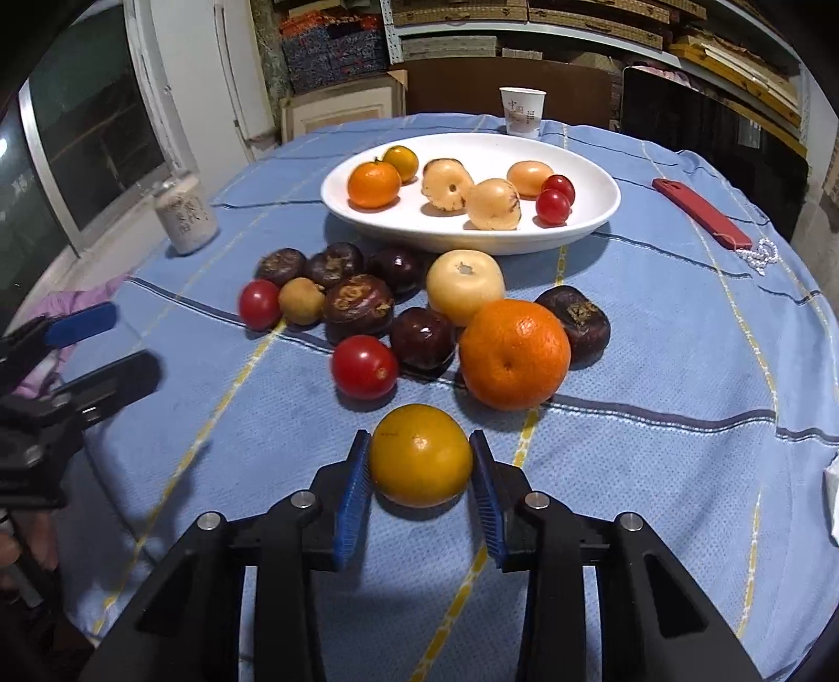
Should I tell a person facing the camera to turn to their left from the red tomato near column 365, row 368 to find the smaller tomato near column 551, row 204? Answer: yes
Would a person facing the camera need to reach to their right to get the blue cloth near column 695, row 365? Answer: no
To slide the smaller tomato near column 551, row 204 toward the red tomato near column 365, row 368, which way do I push it, right or left, from the camera's view? Answer: left
To protect a centred gripper from the blue cloth near column 695, row 365, on which side should a bumper pad go, right or left? Answer: right
